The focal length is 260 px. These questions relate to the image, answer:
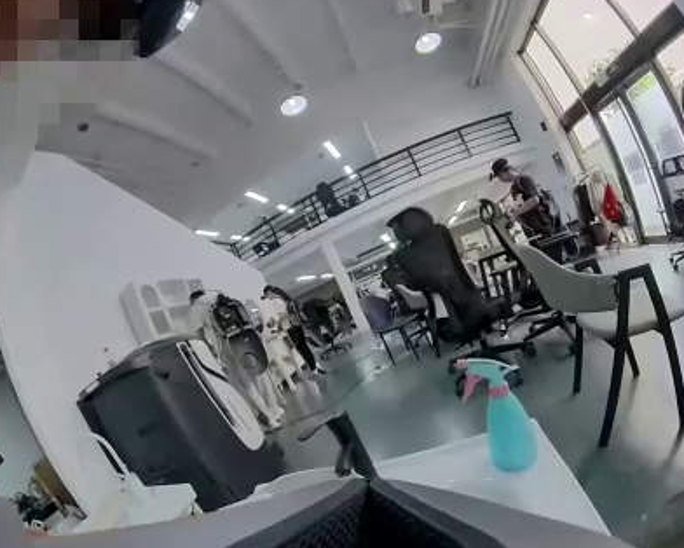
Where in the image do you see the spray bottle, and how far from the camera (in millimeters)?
(512, 421), 308 millimeters

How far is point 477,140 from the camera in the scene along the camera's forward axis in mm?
5593

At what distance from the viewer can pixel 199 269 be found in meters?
3.499

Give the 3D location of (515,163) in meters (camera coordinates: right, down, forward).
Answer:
(3.693, -2.656, 5.163)

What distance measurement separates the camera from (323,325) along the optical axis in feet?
15.191

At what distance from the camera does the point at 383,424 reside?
5.044ft

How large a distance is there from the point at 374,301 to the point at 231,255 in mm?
2716

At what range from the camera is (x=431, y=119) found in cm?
589.0

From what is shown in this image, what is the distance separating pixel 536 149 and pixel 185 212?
8.443m

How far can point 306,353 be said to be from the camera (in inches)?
157.32

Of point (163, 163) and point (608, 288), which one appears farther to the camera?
point (163, 163)

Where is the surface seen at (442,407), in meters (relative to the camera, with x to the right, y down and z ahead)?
(0.635, 0.825, 1.430)

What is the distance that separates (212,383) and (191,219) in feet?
22.856

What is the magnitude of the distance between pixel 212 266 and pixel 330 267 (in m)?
3.156

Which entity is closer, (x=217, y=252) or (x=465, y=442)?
(x=465, y=442)

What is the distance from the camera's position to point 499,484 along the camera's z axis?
11.06 inches

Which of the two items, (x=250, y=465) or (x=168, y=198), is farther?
(x=168, y=198)

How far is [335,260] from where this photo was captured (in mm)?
6382
